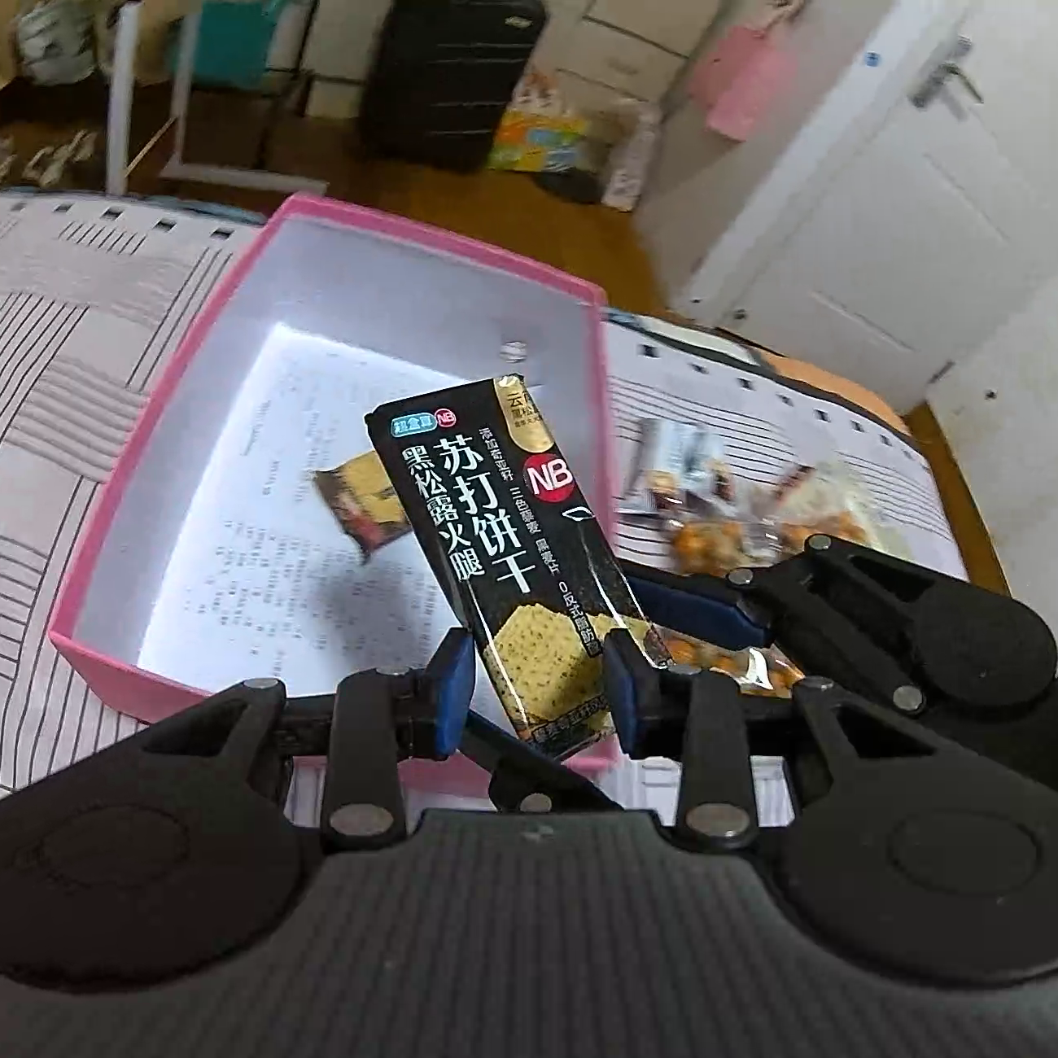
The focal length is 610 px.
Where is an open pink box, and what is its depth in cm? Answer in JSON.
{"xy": [153, 455], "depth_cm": 22.3}
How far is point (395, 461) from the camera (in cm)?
17.1
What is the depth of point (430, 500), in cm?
16.8
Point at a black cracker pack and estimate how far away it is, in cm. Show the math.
Position in the image: (504, 554)
Opposite edges: (446, 597), (596, 520)
Apparent size = √((596 - 446)² + (597 - 520)²) = 169 px
Physical size ≈ 4.9 cm
Depth = focal length × physical size / apparent size = 610 × 4.9 / 169 = 17.7 cm
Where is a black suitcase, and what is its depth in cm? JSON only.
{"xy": [446, 73], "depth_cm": 118.3}
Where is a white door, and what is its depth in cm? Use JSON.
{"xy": [894, 203], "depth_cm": 115.4}
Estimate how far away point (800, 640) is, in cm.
14.2
